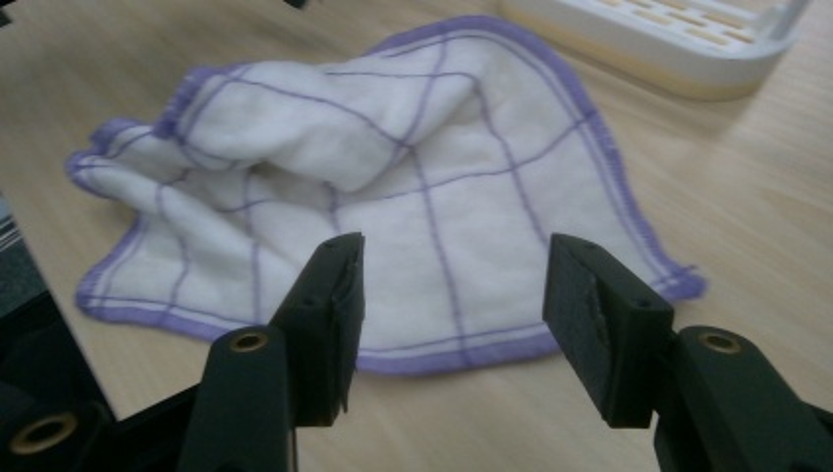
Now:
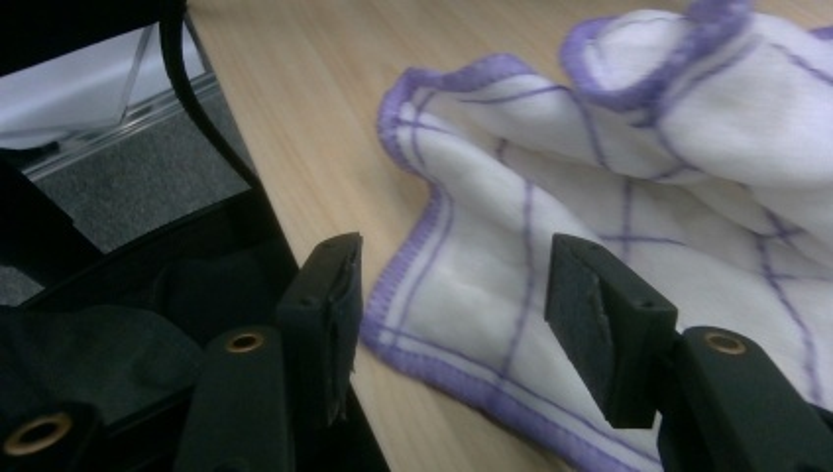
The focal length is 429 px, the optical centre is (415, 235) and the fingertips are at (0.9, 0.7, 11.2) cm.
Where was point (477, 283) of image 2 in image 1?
[159, 256]
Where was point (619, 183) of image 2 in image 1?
[243, 174]
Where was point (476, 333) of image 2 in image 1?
[155, 285]
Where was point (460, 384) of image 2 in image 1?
[143, 317]
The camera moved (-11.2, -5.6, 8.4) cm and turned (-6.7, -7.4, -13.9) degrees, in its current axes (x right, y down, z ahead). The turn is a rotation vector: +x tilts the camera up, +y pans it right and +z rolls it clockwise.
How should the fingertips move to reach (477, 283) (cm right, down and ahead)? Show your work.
Same point in image 1: (159, 256)
Lens distortion: small
Corrected for the turn = (159, 256) rotated by (6.7, 7.4, 13.9) degrees = (235, 154)
Shift in x = 235 - 477 = -242 px
Pixels from centre = 235 - 415 = -180 px
Depth = (focal length × move right - pixels from centre × move ahead) / shift = (429 × (-11.2) - (-180) × 8.4) / (-242) = (-4804.8 - (-1512)) / (-242) = -3292.8 / (-242) = 13.6 cm
Right of the camera = (x - centre x) × depth / focal length = (477 - 415) × 13.6 / 429 = 2.0 cm
Down from the camera = (y - centre y) × depth / focal length = (283 - 235) × 13.6 / 429 = 1.5 cm
From the fingertips = (right, down, depth) - fingertips = (2.0, 1.5, 13.6) - (0.9, 0.7, 11.2) = (1.1, 0.8, 2.4) cm
Between the fingers? no
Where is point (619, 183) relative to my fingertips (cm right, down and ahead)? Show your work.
Same point in image 1: (243, 174)
Lens distortion: small
Corrected for the turn = (243, 174) rotated by (6.7, 7.4, 13.9) degrees = (325, 93)
Shift in x = 325 - 619 = -294 px
Pixels from centre = 325 - 415 = -90 px
Depth = (focal length × move right - pixels from centre × move ahead) / shift = (429 × (-11.2) - (-90) × 8.4) / (-294) = (-4804.8 - (-756)) / (-294) = -4048.8 / (-294) = 13.8 cm
Right of the camera = (x - centre x) × depth / focal length = (619 - 415) × 13.8 / 429 = 6.6 cm
Down from the camera = (y - centre y) × depth / focal length = (183 - 235) × 13.8 / 429 = -1.7 cm
From the fingertips = (right, down, depth) - fingertips = (6.6, -1.7, 13.8) - (0.9, 0.7, 11.2) = (5.7, -2.4, 2.6) cm
Between the fingers? no
